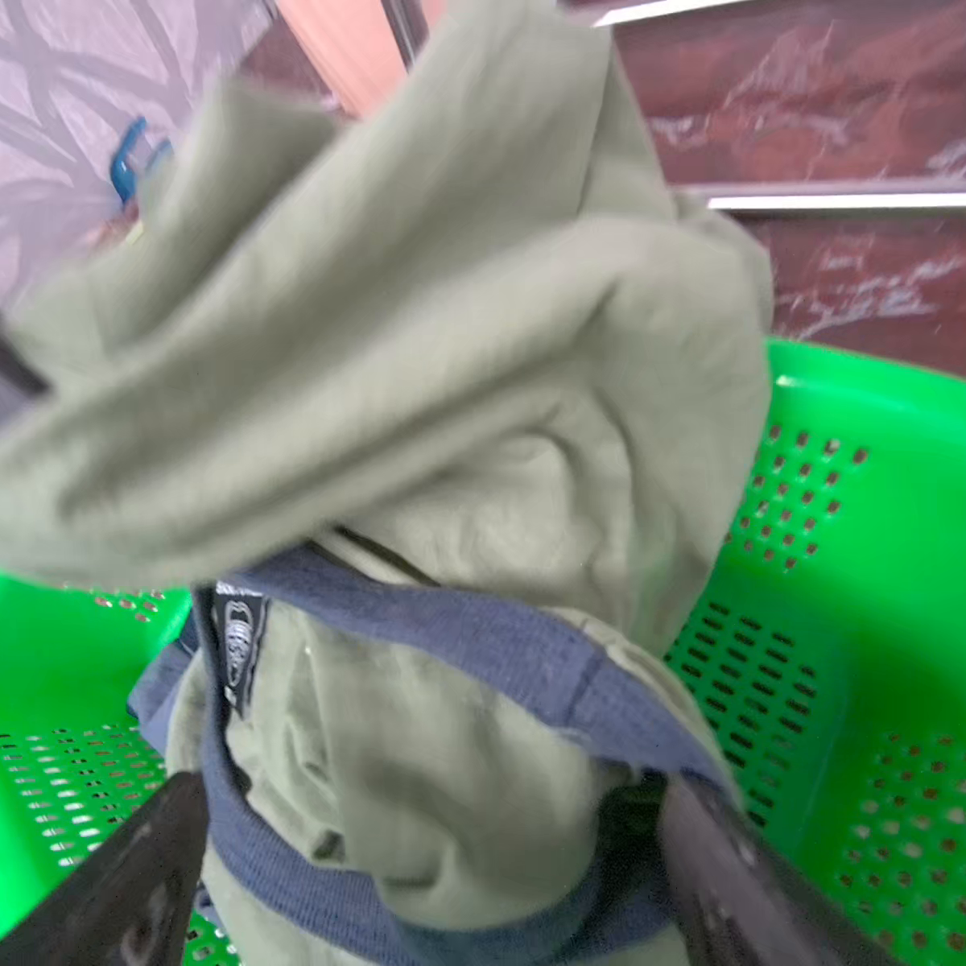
tool tip to the green basket near (x=943, y=655) along axis - 2.1 inches
the green basket near (x=943, y=655) lateral side - Right
